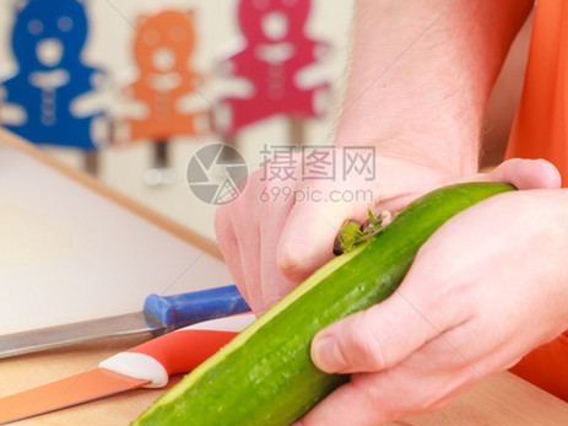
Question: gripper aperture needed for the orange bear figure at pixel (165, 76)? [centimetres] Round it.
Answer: Around 6 cm.

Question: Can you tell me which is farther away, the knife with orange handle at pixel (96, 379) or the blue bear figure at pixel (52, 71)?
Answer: The blue bear figure.

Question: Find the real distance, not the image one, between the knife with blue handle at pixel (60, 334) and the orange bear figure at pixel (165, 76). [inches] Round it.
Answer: Around 31 in.

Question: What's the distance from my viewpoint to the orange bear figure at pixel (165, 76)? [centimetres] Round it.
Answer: Around 158 cm.

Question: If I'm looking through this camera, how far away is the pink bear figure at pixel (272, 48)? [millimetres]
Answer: Around 1624 mm.

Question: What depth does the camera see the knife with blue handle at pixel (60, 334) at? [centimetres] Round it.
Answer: Around 82 cm.

